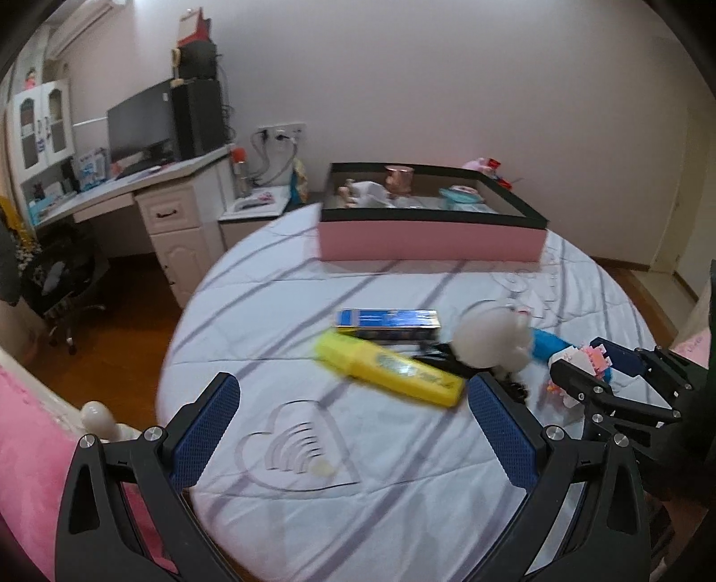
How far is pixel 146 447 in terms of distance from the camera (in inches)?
2.12

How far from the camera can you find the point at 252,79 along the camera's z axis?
100.2cm

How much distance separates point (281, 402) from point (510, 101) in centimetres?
168.5

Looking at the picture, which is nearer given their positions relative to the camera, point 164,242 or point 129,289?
point 164,242

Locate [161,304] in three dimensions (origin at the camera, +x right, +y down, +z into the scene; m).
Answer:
(-1.080, 0.053, 1.301)

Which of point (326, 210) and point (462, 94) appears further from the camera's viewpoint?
point (462, 94)

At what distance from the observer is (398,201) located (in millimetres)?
363

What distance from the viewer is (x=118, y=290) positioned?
140.2cm

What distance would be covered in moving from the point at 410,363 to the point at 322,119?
4.465 ft

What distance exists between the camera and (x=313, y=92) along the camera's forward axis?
1.073 m

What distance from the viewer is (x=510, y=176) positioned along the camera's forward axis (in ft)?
4.317

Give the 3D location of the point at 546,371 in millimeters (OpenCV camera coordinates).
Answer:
(155, 61, 174)

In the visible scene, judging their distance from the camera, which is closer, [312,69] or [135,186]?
[135,186]

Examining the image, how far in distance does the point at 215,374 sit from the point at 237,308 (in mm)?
72

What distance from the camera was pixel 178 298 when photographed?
1185 mm

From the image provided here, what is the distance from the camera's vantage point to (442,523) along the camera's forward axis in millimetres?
101

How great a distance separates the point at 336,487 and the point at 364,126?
142.8cm
